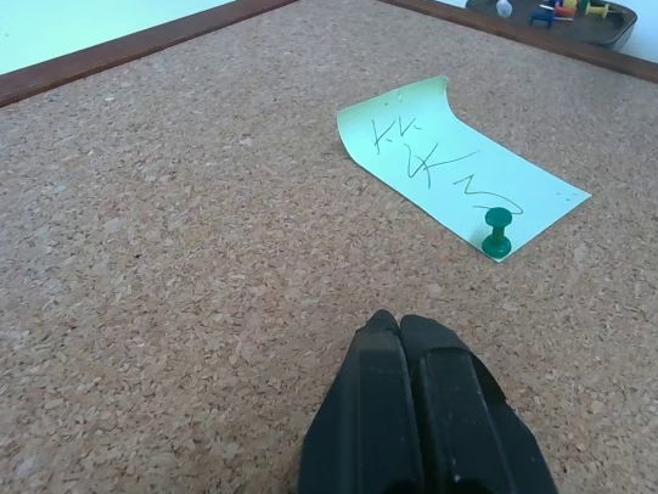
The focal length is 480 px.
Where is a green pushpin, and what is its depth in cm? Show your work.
Location: (495, 234)
Edge pixels: (496, 207), (496, 258)
Span in pixels = 258 - 207 = 51 px
Real span ~ 1.4 cm
Distance from the camera = focal length * real span / span in pixels = 480 * 1.4 / 51 = 13.2 cm
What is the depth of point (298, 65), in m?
0.204
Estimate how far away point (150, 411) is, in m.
0.094
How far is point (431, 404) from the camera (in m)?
0.065
